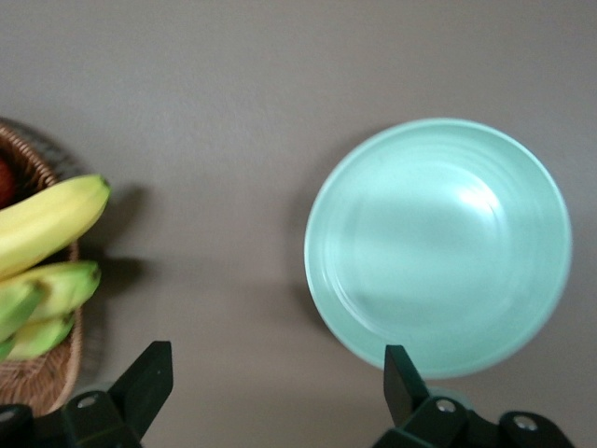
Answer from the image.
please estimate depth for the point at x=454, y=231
The camera depth at the point at x=454, y=231 is 29.4 cm.
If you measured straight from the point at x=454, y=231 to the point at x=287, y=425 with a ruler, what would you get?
The straight-line distance between the point at x=454, y=231 and the point at x=287, y=425 is 22.7 cm.
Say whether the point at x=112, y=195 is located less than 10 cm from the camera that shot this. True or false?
False
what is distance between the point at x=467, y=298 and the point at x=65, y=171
The actual distance between the point at x=467, y=298 and the point at x=65, y=171 is close to 35.2 cm.
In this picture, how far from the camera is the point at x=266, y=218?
Along the camera's viewing axis, the point at x=266, y=218 is 30.1 cm out.
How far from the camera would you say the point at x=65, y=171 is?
The estimated depth of the point at x=65, y=171 from the camera is 29.9 cm.
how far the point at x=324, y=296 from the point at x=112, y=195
From the point at x=324, y=296 to the point at x=112, y=195 it is 19.5 cm.
